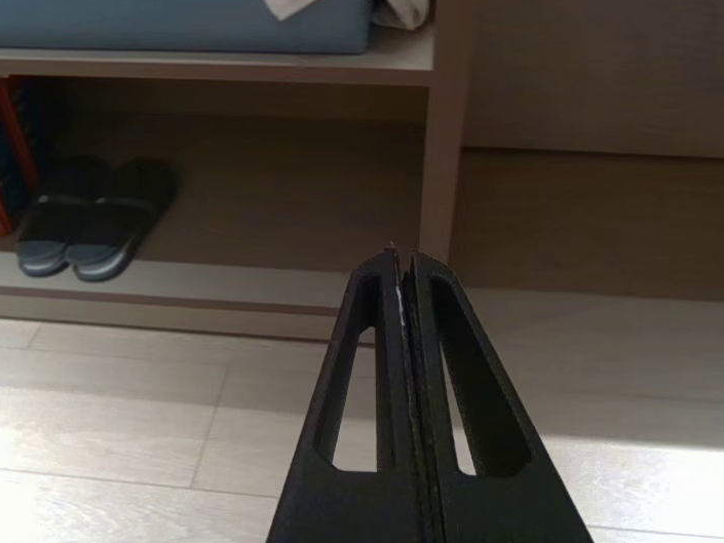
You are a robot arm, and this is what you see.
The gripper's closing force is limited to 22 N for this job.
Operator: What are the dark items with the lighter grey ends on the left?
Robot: A pair of slippers
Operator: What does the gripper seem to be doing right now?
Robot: It is closed and empty in front of a shelf, so no clear task can be seen yet.
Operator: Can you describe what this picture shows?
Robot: A closed black gripper points toward a wooden shelf unit with a pair of dark slippers on its lower shelf, above a pale wood-look floor with patches of bright light.
Operator: When you look at this picture and think about how far things are from the camera, which would you say is nearer, the surface at (507, 29) or the surface at (1, 9)? Reply in plain English.
Robot: It's the surface at (1, 9).
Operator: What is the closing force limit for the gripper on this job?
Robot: The closing force limit is 22 N.
Operator: Estimate the camera's range to the shoe shelf near (258, 191). A rough figure will do. Reply in plain English.
Robot: Its depth is about 44 in.
Operator: Which is closer: the surface at (373, 23), the surface at (586, 217)? Reply in plain English.
Robot: The surface at (373, 23) is closer to the camera.
